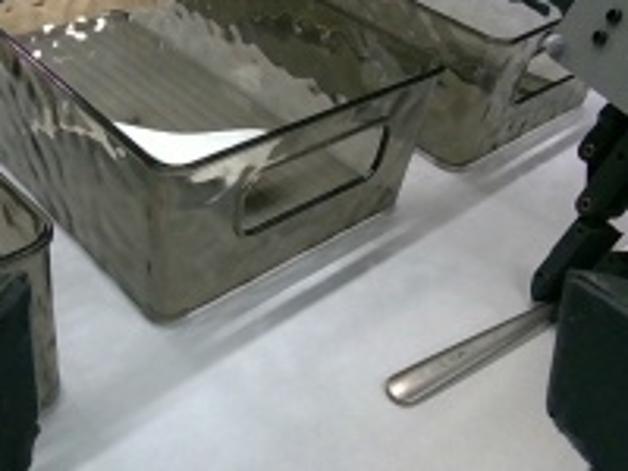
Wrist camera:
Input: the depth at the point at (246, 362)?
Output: 257 millimeters
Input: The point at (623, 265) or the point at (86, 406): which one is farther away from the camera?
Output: The point at (623, 265)
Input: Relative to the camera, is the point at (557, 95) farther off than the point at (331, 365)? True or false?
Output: True
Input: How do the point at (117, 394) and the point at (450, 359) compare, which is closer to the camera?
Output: The point at (117, 394)
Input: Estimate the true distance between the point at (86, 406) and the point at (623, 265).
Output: 214 millimeters
